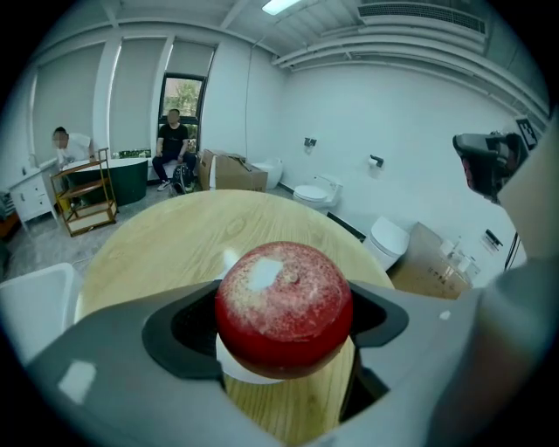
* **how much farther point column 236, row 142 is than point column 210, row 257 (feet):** 6.9
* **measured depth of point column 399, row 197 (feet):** 4.2
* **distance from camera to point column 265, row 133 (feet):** 8.1
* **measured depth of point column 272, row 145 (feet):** 8.9
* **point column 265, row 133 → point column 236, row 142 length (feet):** 2.1
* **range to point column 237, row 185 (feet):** 5.2
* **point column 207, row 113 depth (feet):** 5.6
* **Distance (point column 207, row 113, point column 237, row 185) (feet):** 5.2
